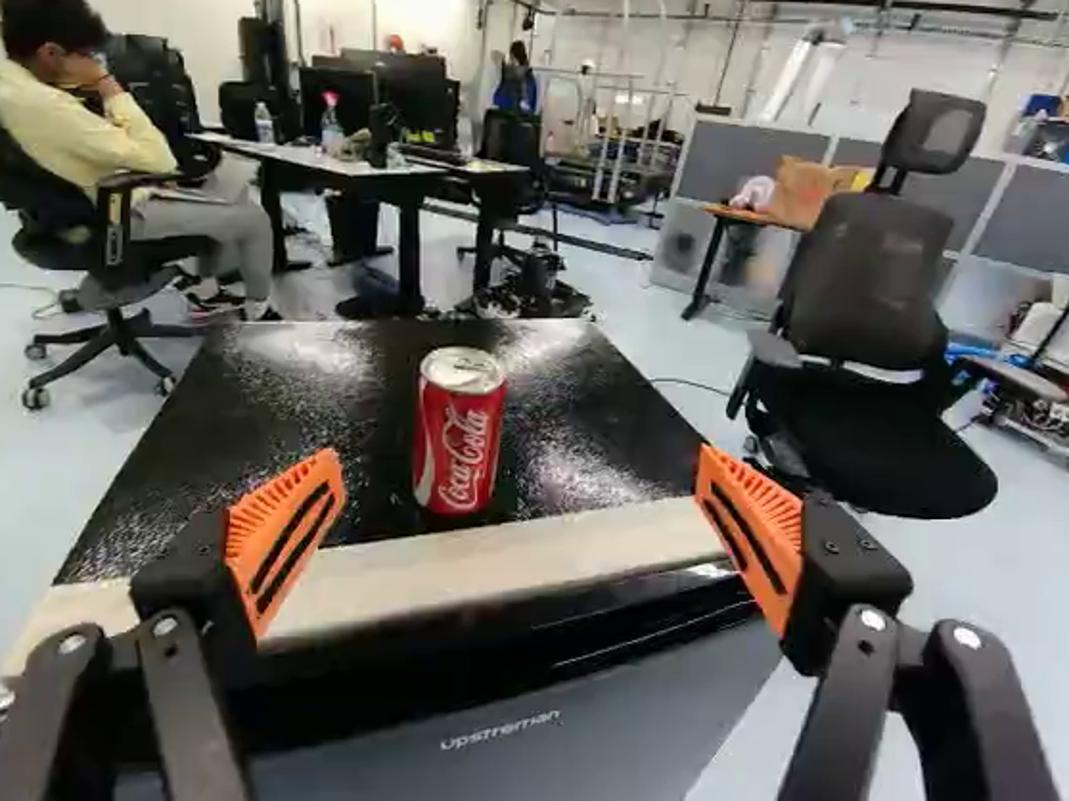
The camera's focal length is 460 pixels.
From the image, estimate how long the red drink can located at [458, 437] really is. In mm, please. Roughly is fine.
116mm

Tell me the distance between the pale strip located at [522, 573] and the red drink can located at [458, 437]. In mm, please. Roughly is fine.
92mm

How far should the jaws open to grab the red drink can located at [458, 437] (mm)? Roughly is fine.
53mm

